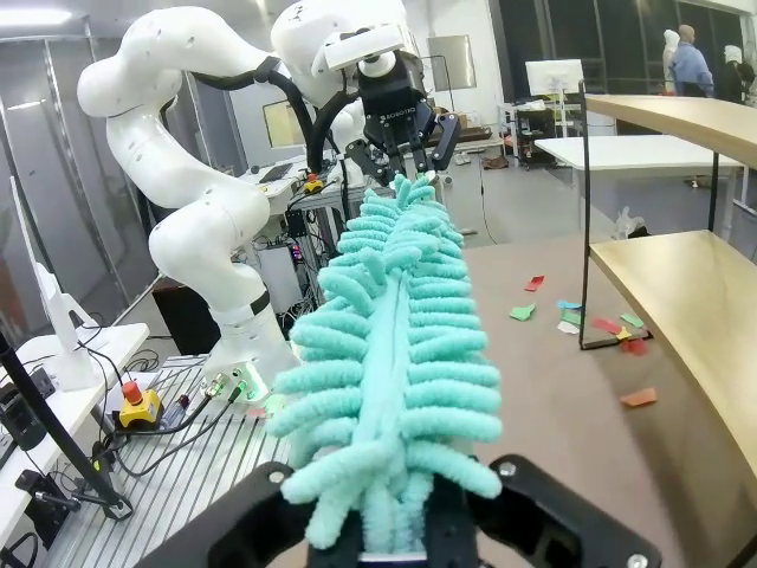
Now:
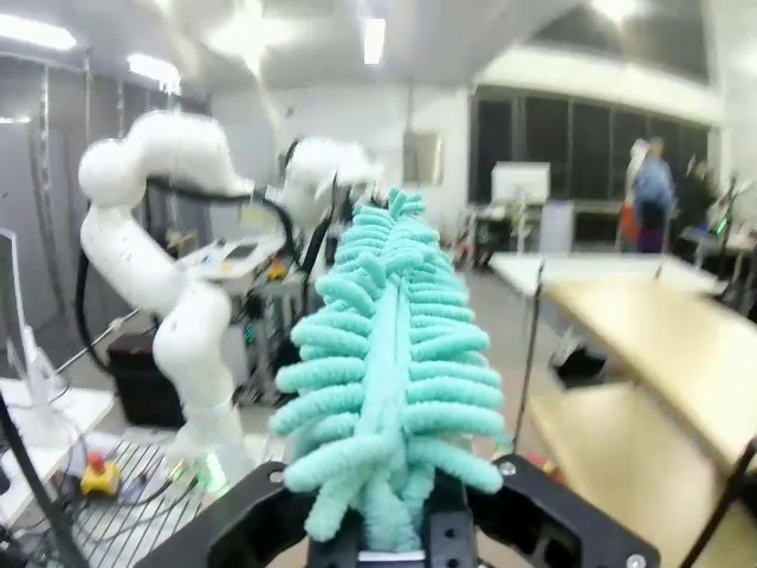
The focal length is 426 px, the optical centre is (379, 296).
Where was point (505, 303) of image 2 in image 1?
[556, 193]
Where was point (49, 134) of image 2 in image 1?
[62, 104]
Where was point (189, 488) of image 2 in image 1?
[231, 401]
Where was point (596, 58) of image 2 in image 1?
out of view
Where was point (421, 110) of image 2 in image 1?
[442, 16]
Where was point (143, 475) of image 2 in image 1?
[185, 398]
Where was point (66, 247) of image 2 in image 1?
[104, 208]
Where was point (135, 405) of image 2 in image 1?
[189, 343]
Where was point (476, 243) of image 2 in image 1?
[519, 135]
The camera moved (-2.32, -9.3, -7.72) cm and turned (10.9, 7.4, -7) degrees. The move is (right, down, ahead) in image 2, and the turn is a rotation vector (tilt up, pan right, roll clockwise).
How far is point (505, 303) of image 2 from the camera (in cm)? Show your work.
Same point in image 1: (556, 193)
Lens distortion: too large to triangulate
Estimated depth ≈ 410.7 cm
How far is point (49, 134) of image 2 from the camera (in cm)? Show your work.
Same point in image 1: (62, 104)
Lens distortion: too large to triangulate
Estimated depth ≈ 257.4 cm
